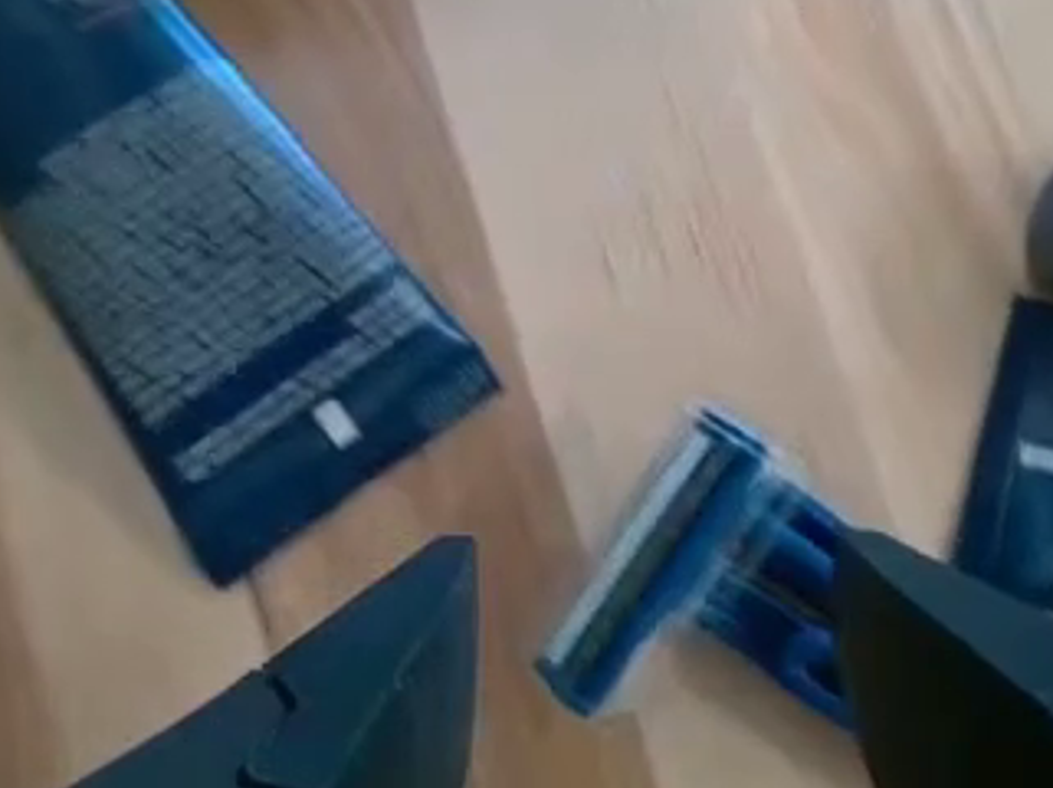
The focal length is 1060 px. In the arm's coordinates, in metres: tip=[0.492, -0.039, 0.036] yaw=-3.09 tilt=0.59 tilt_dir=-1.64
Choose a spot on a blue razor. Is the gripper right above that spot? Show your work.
Blue razor: pixel (687, 589)
Going straight down, the gripper lands at: (639, 579)
Error right in the image: about 0.006 m
Error up in the image: about -0.001 m
Image right, in the arm's axes = (cos(yaw), sin(yaw)) = (cos(-3.09), sin(-3.09)) = (-0.999, -0.052)
Image up, in the arm's axes = (-sin(yaw), cos(yaw)) = (0.052, -0.999)
Move = error right * image right + error up * image up = 0.006 * (-0.999, -0.052) + (-0.001) * (0.052, -0.999) = (-0.006, 0.001) m
New position = tip + move = (0.492, -0.039) + (-0.006, 0.001) = (0.486, -0.038) m
Length of the move = sqrt((-0.006)^2 + 0.001^2) = 0.006 m
Lined up (within 0.02 m)? 0.006 < 0.02, so yes
